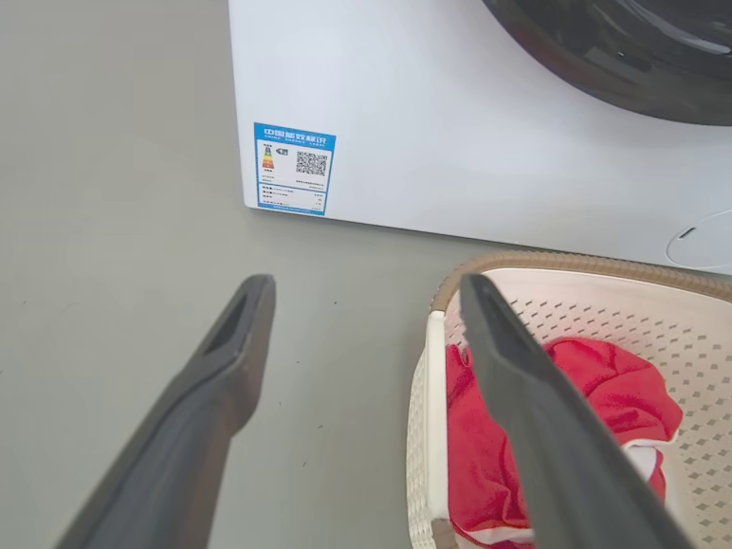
[request] In relation to the washing machine at (631,75), is the blue-edged label right or left in the image?
1) right
2) left
[reply] 2
[request] With the gripper fingers opening to 200 mm, is the blue-edged label too wide to fit between them?
1) Yes
2) No
[reply] 2
